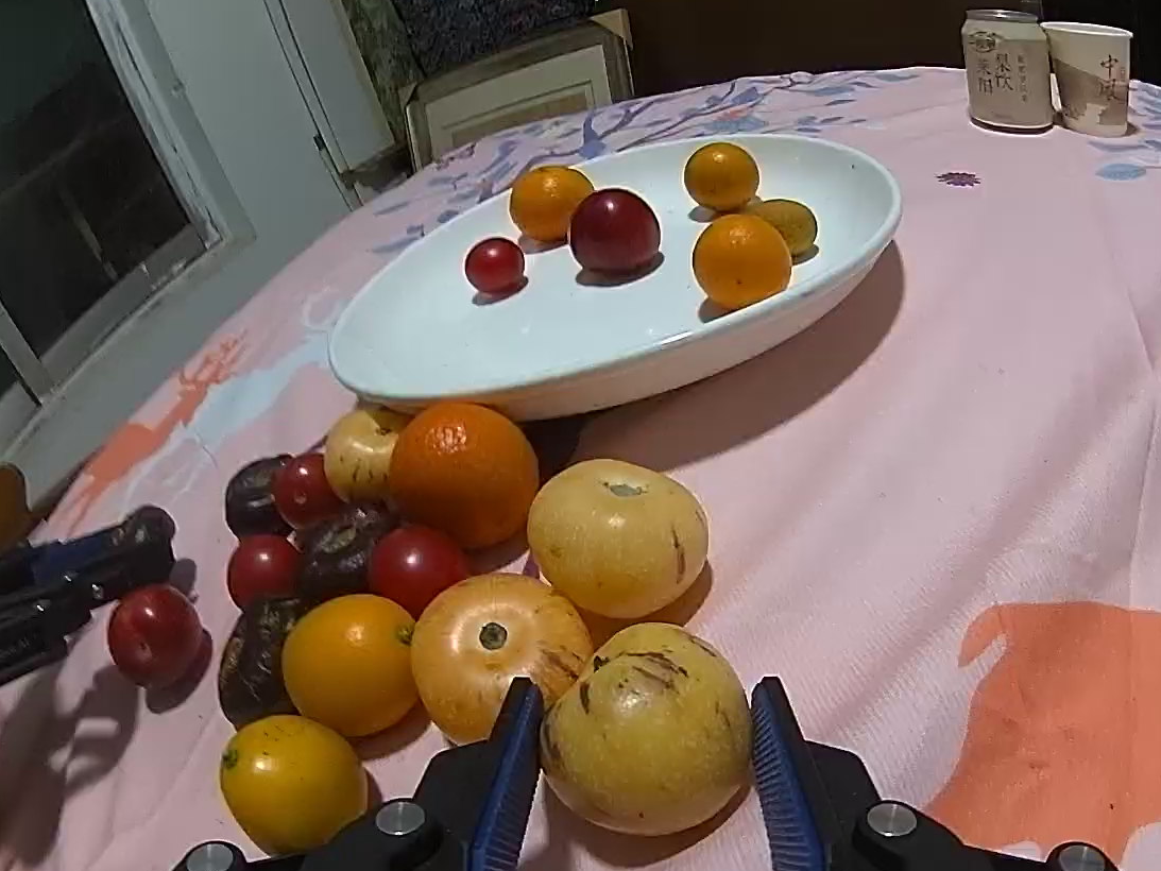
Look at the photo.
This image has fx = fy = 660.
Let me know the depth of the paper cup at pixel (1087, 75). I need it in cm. 29.5 centimetres
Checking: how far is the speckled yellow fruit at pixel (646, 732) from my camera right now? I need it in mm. 105 millimetres
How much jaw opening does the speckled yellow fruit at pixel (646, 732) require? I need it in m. 0.039 metres
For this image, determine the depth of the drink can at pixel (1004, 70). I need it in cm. 31.7 centimetres
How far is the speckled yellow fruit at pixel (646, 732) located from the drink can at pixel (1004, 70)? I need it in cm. 47.6 centimetres
